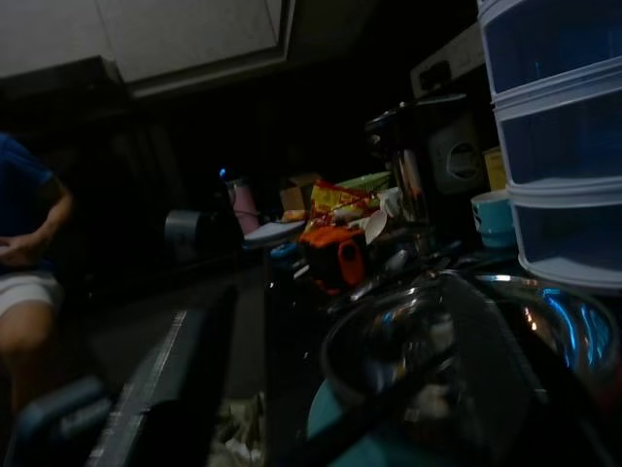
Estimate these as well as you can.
How far is pixel column 244, row 66 from me, looking through this camera?
Answer: 1211 millimetres.
How far is pixel column 517, row 114 from me, looking through this camera?
Answer: 443 millimetres.
How far is pixel column 16, row 159 from me, looking through this camera?
Answer: 1051 millimetres.
How far is pixel column 469, row 178 from me, looking through this camera?
Answer: 686 millimetres.
How far is pixel column 441, row 141 from me, looking through this camera?
Answer: 681 millimetres.
